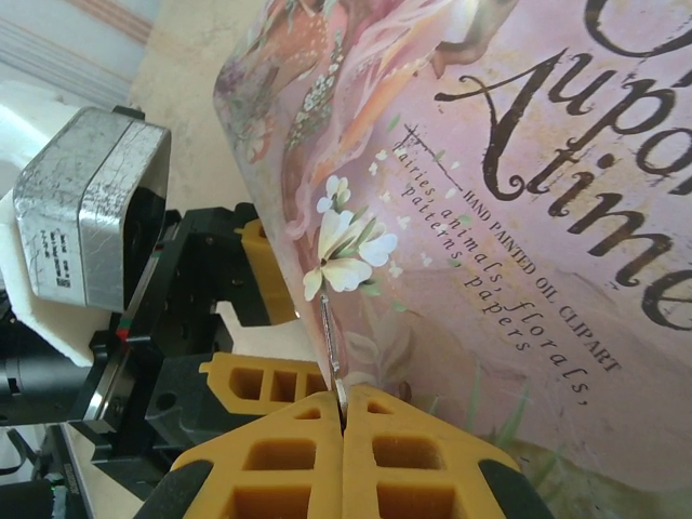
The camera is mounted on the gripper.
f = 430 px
### Which has the larger depth value, the spot at pixel 542,31 or the spot at pixel 269,160?
The spot at pixel 269,160.

### Which has the larger depth value, the spot at pixel 654,162 or the spot at pixel 91,406?
The spot at pixel 91,406.

### Which has the larger depth value, the spot at pixel 256,138 or the spot at pixel 170,88?
The spot at pixel 170,88.

### From where this photo was taken, how far away is the spot at pixel 241,218?
About 181 millimetres.

